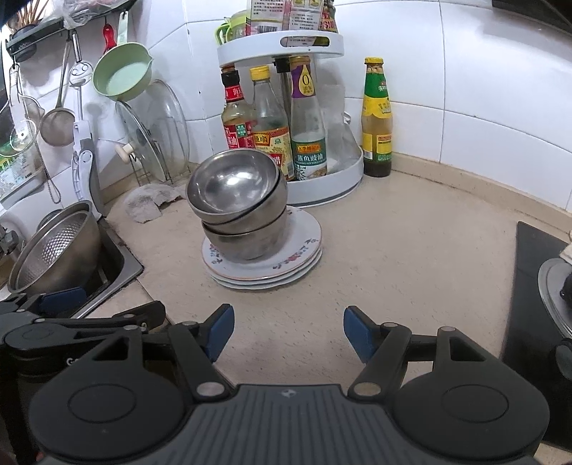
What's the z-distance of pixel (388, 257) from the camera in millimetres?
381 mm
Work out how far pixel (82, 212) is from the camera's viewpoint. Answer in millimetres.
478 mm
Tell me the distance from the viewpoint to pixel (355, 90). Answer in millimetres.
557 mm
Which lies at the greater depth: pixel (323, 50) or pixel (89, 196)?
pixel (89, 196)
Could you work out the distance between pixel (73, 175) and pixel (388, 257) in millimetres?
796 mm
Could you estimate how much farther pixel (73, 175) is from the camera than pixel (301, 283) in millimetres?
183 mm
how far between pixel (82, 212) and pixel (89, 196)
Answer in millimetres.
107 mm
Estimate the true distance between pixel (301, 283) and pixel (323, 50). Answer in millimetres.
380 mm
